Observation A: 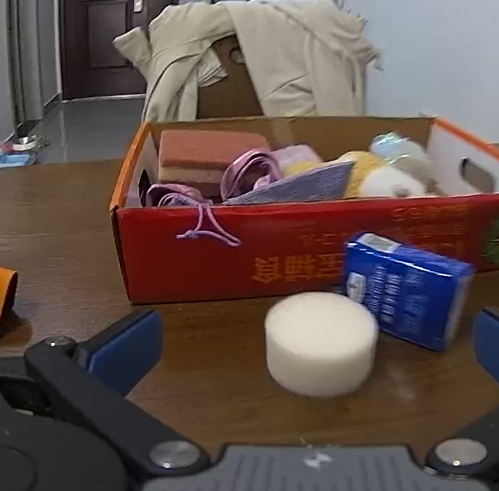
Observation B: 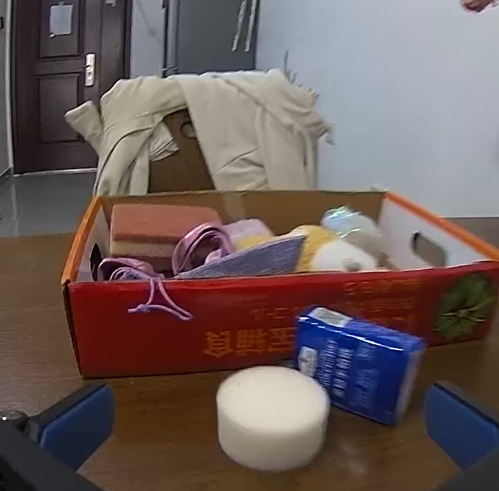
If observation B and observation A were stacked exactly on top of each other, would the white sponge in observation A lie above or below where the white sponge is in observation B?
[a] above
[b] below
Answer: [a] above
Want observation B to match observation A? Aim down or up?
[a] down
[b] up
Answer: [a] down
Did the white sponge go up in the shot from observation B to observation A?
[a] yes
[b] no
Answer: [a] yes
